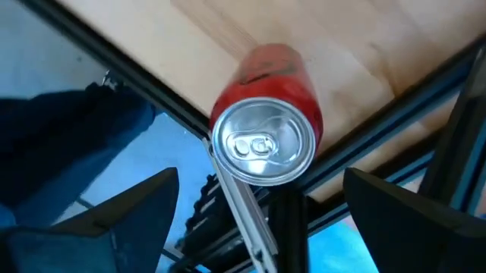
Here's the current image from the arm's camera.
* **forward TCP travel left to the red can:** 3.0 centimetres
* **Own-frame vertical gripper shift toward the red can:** Up
